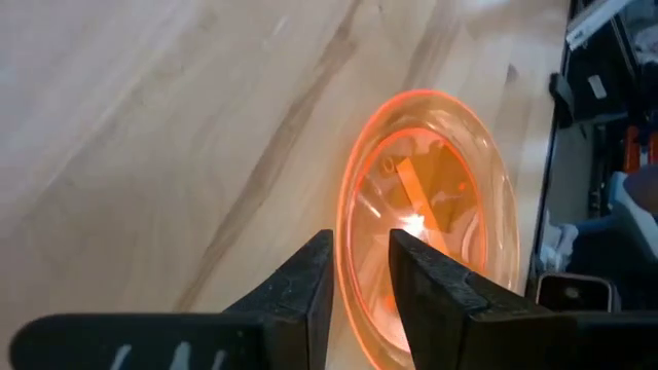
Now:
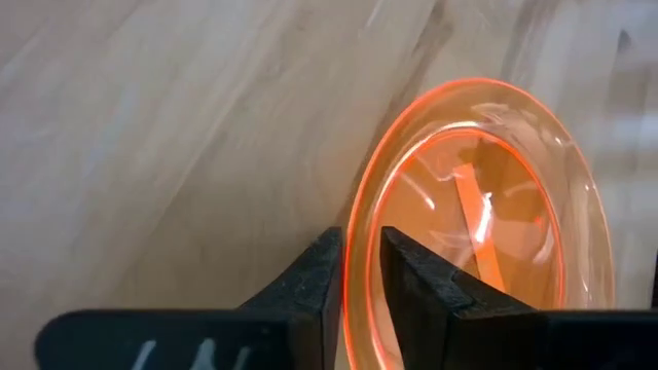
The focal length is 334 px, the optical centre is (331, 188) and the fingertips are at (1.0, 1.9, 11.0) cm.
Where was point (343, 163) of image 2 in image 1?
[240, 161]
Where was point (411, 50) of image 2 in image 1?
[315, 62]
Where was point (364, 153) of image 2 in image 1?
[262, 151]
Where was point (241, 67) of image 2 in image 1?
[137, 61]
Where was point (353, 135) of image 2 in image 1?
[251, 135]
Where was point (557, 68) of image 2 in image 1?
[453, 92]
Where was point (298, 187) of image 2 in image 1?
[192, 182]
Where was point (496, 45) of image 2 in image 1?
[397, 66]
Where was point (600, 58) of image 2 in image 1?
[492, 85]
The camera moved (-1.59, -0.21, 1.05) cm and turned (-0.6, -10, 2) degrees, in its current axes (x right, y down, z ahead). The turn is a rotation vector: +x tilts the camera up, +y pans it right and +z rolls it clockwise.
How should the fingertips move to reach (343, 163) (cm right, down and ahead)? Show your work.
Match in image 1: (240, 161)
Lens distortion: small
Without the rotation = (240, 161) rotated by (0.6, 10, -2) degrees = (299, 160)
Disparity in x = 299 - 343 = -44 px
Pixels from centre = 299 - 331 = -32 px
Depth = (focal length * move right - pixels from centre * move ahead) / disparity = (334 * (-1.59) - (-32) * 1.05) / (-44) = (-531.06 - (-33.6)) / (-44) = -497.46 / (-44) = 11.3 cm
Right of the camera = (x - centre x) * depth / focal length = (343 - 331) * 11.3 / 334 = 0.4 cm
Down from the camera = (y - centre y) * depth / focal length = (163 - 188) * 11.3 / 334 = -0.8 cm
From the fingertips = (right, down, depth) - fingertips = (0.4, -0.8, 11.3) - (1.0, 1.9, 11.0) = (-0.6, -2.7, 0.3) cm
Between the fingers? no
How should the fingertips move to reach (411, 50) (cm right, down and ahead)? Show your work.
Match in image 1: (315, 62)
Lens distortion: small
Without the rotation = (315, 62) rotated by (0.6, 10, -2) degrees = (369, 57)
Disparity in x = 369 - 411 = -42 px
Pixels from centre = 369 - 331 = 38 px
Depth = (focal length * move right - pixels from centre * move ahead) / disparity = (334 * (-1.59) - 38 * 1.05) / (-42) = (-531.06 - 39.9) / (-42) = -570.96 / (-42) = 13.6 cm
Right of the camera = (x - centre x) * depth / focal length = (411 - 331) * 13.6 / 334 = 3.3 cm
Down from the camera = (y - centre y) * depth / focal length = (50 - 188) * 13.6 / 334 = -5.6 cm
From the fingertips = (right, down, depth) - fingertips = (3.3, -5.6, 13.6) - (1.0, 1.9, 11.0) = (2.3, -7.5, 2.6) cm
Between the fingers? no
